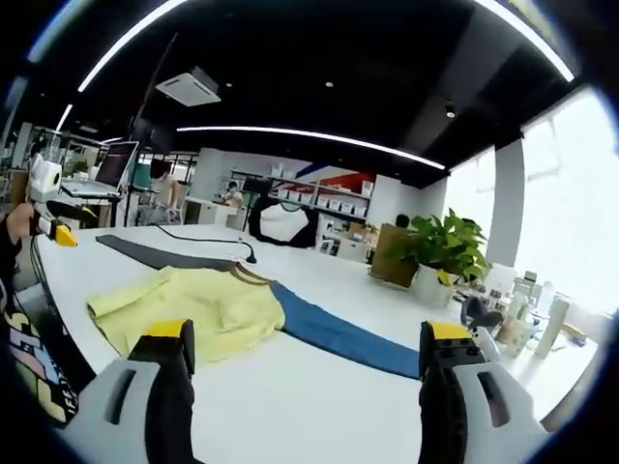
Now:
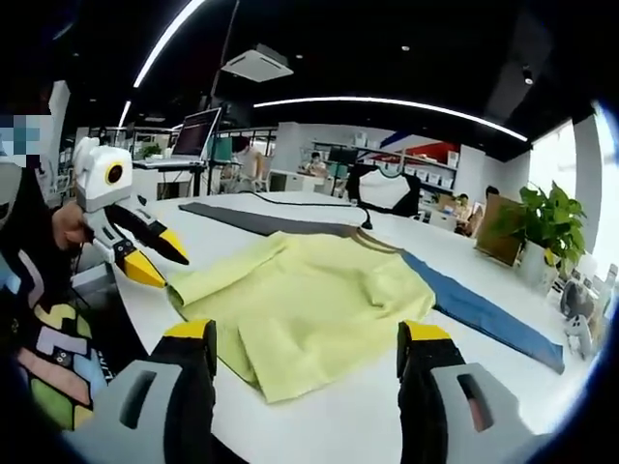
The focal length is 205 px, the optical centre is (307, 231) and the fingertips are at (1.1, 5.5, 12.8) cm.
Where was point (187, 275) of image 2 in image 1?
[96, 296]
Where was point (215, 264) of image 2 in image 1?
[115, 290]
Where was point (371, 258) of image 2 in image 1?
[238, 290]
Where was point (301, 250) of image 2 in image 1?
[180, 283]
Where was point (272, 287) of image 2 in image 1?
[152, 310]
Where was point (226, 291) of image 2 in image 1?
[121, 311]
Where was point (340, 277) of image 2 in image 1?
[205, 305]
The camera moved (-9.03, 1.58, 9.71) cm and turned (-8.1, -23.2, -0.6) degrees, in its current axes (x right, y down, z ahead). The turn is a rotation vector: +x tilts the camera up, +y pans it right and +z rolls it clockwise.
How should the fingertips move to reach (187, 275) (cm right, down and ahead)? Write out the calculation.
In image 1: (96, 296)
Lens distortion: too large to triangulate
Depth by eye ≈ 19.8 cm
Right of the camera ≈ -13.6 cm
Down from the camera ≈ 5.0 cm
Offset = (right, down, depth) - fingertips = (-13.6, 5.0, 19.8) - (1.1, 5.5, 12.8) = (-14.7, -0.5, 7.0) cm
Would closing now pinch that exact spot? no
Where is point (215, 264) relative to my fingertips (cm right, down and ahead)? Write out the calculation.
In image 1: (115, 290)
Lens distortion: too large to triangulate
Depth by eye ≈ 23.5 cm
Right of the camera ≈ -11.6 cm
Down from the camera ≈ 4.2 cm
Offset = (right, down, depth) - fingertips = (-11.6, 4.2, 23.5) - (1.1, 5.5, 12.8) = (-12.7, -1.3, 10.7) cm
Would closing now pinch that exact spot? no
